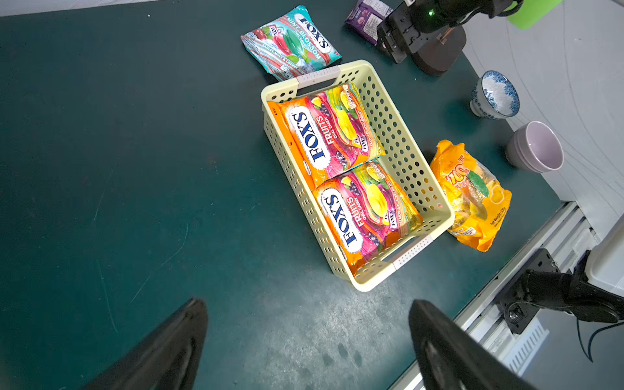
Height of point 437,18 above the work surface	7.0 in
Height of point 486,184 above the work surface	2.3 in
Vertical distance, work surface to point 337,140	2.2 in
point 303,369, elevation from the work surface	0.0 in
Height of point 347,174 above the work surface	1.7 in
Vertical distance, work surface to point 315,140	2.3 in
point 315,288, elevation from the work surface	0.0 in
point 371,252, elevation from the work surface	2.0 in
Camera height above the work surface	13.7 in
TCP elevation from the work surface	9.7 in
